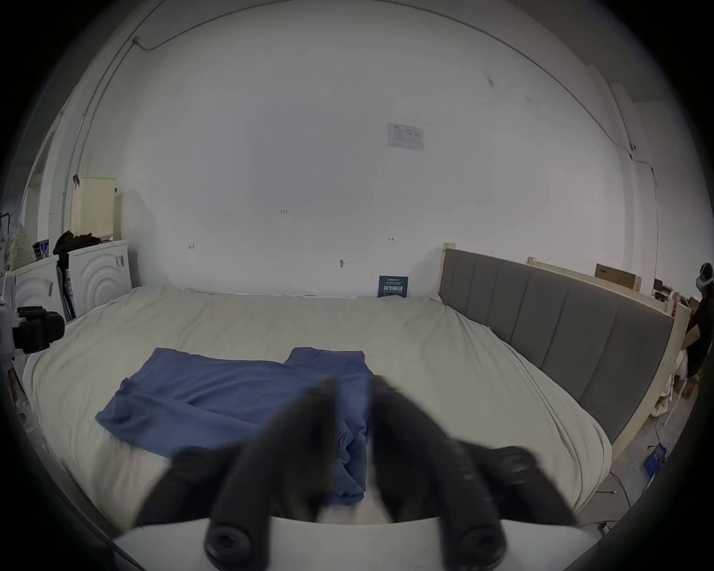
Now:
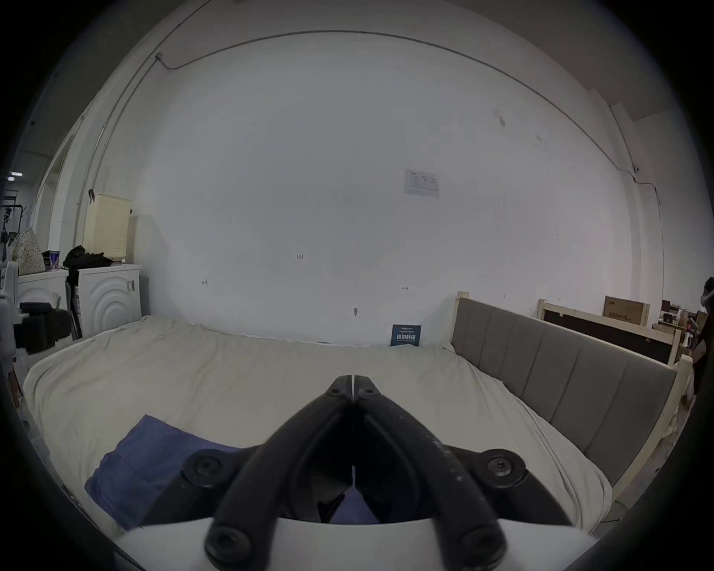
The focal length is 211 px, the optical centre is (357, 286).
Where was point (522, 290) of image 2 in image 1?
[510, 246]
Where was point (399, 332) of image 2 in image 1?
[386, 283]
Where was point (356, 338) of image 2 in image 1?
[343, 291]
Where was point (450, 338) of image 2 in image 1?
[437, 289]
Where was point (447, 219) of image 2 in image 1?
[433, 171]
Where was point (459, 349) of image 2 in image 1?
[446, 299]
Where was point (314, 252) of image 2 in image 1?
[298, 206]
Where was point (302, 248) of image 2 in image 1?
[286, 203]
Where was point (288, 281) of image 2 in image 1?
[273, 236]
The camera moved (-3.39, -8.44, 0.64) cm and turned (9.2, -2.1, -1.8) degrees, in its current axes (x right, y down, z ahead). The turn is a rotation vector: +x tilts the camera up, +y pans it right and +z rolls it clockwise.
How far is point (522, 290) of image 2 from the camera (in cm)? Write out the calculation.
Same point in image 1: (510, 246)
Lens distortion: too large to triangulate
Estimated depth ≈ 123.9 cm
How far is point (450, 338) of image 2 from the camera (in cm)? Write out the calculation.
Same point in image 1: (437, 289)
Lens distortion: too large to triangulate
Estimated depth ≈ 114.3 cm
